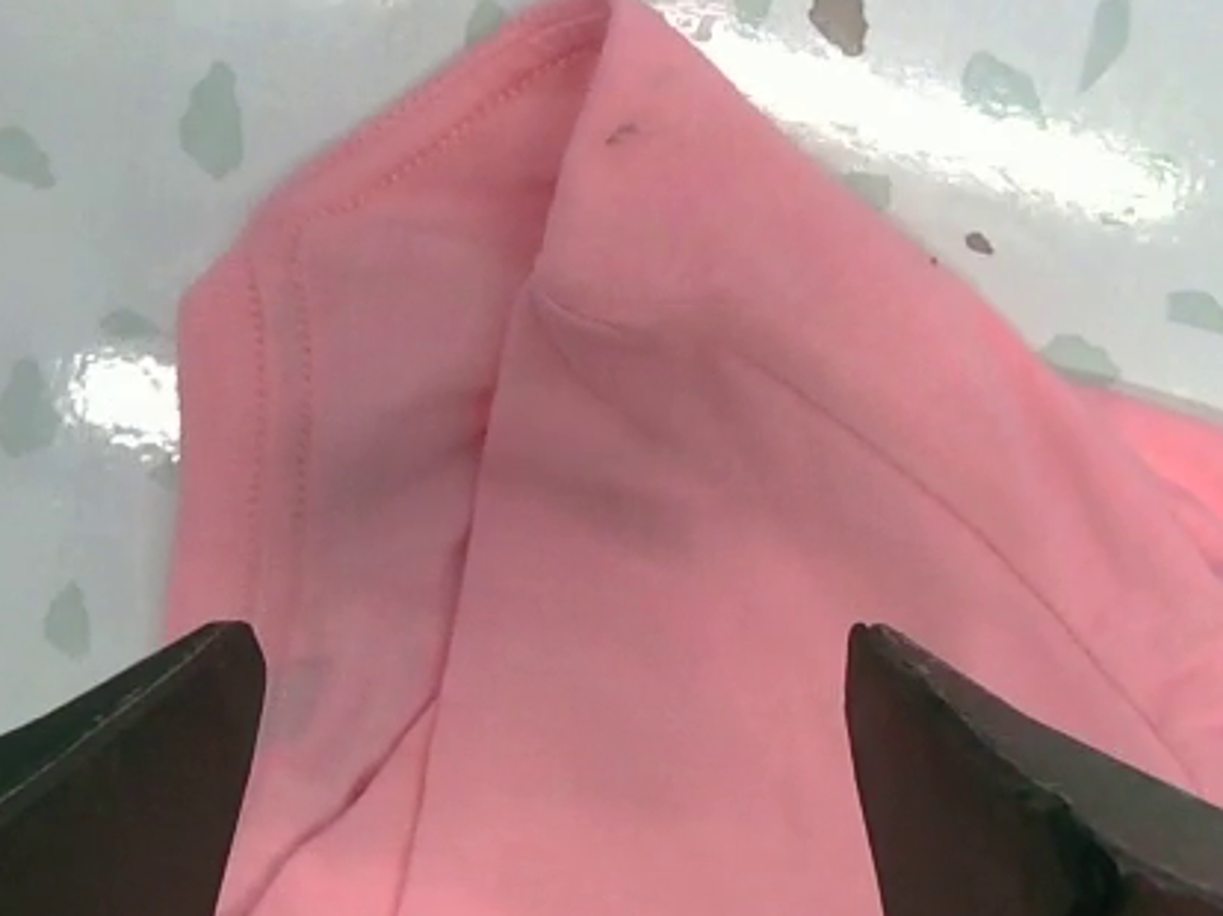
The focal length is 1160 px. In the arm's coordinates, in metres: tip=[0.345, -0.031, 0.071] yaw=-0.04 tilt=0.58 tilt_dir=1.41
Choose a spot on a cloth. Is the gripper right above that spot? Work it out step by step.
Cloth: pixel (583, 409)
Where the gripper would land: (536, 519)
Error right in the image ≈ 0.007 m
Error up in the image ≈ 0.021 m
Image right, in the arm's axes = (cos(yaw), sin(yaw)) = (cos(-0.04), sin(-0.04)) = (0.999, -0.040)
Image up, in the arm's axes = (-sin(yaw), cos(yaw)) = (0.040, 0.999)
Move = error right * image right + error up * image up = 0.007 * (0.999, -0.040) + 0.021 * (0.040, 0.999) = (0.008, 0.021) m
Goal = tip + move = (0.345, -0.031) + (0.008, 0.021) = (0.353, -0.010) m
Length of the move = sqrt(0.008^2 + 0.021^2) = 0.022 m
Lined up (within 0.02 m)? 0.022 >= 0.02, so no
